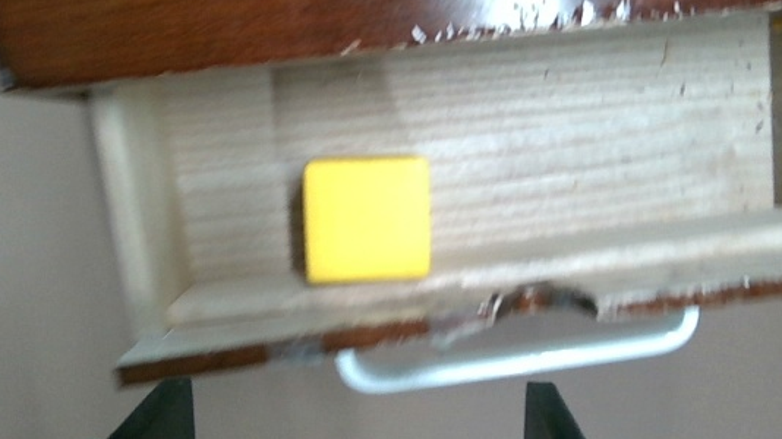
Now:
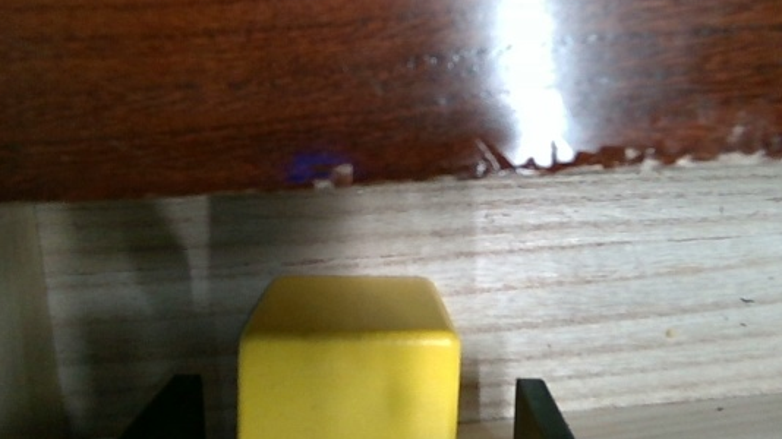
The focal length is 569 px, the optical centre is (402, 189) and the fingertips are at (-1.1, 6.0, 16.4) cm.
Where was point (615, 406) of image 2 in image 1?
[544, 236]
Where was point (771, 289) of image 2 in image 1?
[642, 152]
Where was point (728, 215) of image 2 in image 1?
[608, 103]
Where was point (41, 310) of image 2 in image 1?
[174, 184]
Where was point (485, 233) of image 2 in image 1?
[448, 123]
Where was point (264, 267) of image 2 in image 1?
[310, 152]
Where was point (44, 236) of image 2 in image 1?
[177, 139]
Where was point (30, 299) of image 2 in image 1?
[169, 174]
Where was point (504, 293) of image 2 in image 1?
[463, 162]
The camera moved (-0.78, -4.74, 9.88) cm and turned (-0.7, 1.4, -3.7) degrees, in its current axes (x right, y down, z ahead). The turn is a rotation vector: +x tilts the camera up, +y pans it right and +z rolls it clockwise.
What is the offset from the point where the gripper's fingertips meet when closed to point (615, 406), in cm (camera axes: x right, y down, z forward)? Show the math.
Match in image 1: (544, 236)
Lens distortion: small
With the camera's turn undone = (544, 236) rotated by (0.7, -1.4, 3.7) degrees = (526, 237)
Shift in y = 237 - 406 = -169 px
Pixels from centre = 237 - 189 = 48 px
Depth = (focal length * move down - pixels from centre * move ahead) / shift = (569 * (-4.74) - 48 * 9.88) / (-169) = (-2697.06 - 474.24) / (-169) = -3171.3 / (-169) = 18.8 cm
Right of the camera = (x - centre x) * depth / focal length = (615 - 402) * 18.8 / 569 = 7.0 cm
Down from the camera = (y - centre y) * depth / focal length = (406 - 189) * 18.8 / 569 = 7.2 cm
From the fingertips = (right, down, depth) - fingertips = (7.0, 7.2, 18.8) - (-1.1, 6.0, 16.4) = (8.1, 1.2, 2.4) cm
If I closed now, would that point be between the fingertips? no
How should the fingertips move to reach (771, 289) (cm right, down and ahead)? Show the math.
Match in image 1: (642, 152)
Lens distortion: small
With the camera's turn undone = (642, 152) rotated by (0.7, -1.4, 3.7) degrees = (628, 160)
Shift in x = 628 - 771 = -143 px
Pixels from centre = 628 - 402 = 226 px
Depth = (focal length * move right - pixels from centre * move ahead) / shift = (569 * (-0.78) - 226 * 9.88) / (-143) = (-443.82 - 2232.88) / (-143) = -2676.7 / (-143) = 18.7 cm
Right of the camera: about 12.3 cm
Down from the camera: about 3.3 cm
From the fingertips = (right, down, depth) - fingertips = (12.3, 3.3, 18.7) - (-1.1, 6.0, 16.4) = (13.4, -2.7, 2.3) cm
If I closed now, would that point be between the fingertips? no
